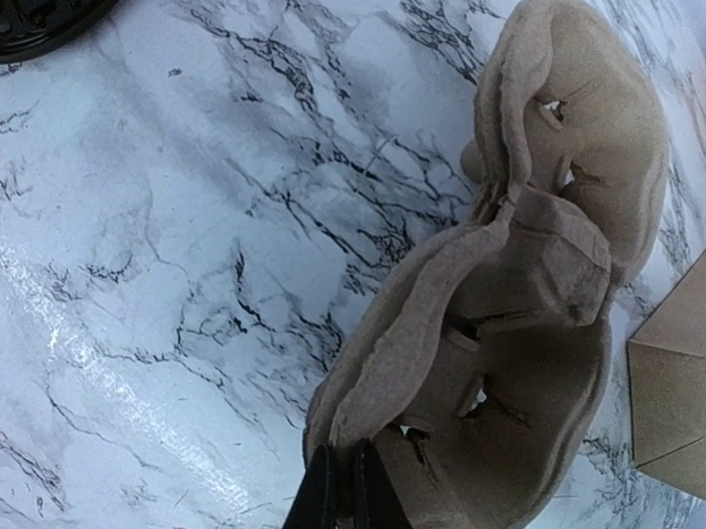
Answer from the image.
<question>Estimate the distance from the camera to the point at (305, 206). I need it in centimeters. Roughly is fine.</question>
<answer>14 cm</answer>
<question>Are the camera and the point at (491, 94) more than 20 cm apart?</question>
<answer>no</answer>
<question>Which is at less depth: the point at (217, 408) or the point at (357, 367)?</question>
<answer>the point at (357, 367)</answer>
<question>From this vantage point, how far off is the point at (256, 495) in centimeters? Roughly is fine.</question>
<answer>14 cm</answer>
<question>Tell me how far into the scene the point at (218, 104) sits, measured from the camera. I need it in centimeters. Roughly is fine.</question>
<answer>13 cm</answer>
<question>distance camera the point at (59, 127)
I need it in centimeters. Roughly is fine.</question>
<answer>11 cm</answer>
<question>What's the length of the vector from the point at (305, 206) to the point at (218, 104) in centimeters? Roughly is fine.</question>
<answer>5 cm</answer>
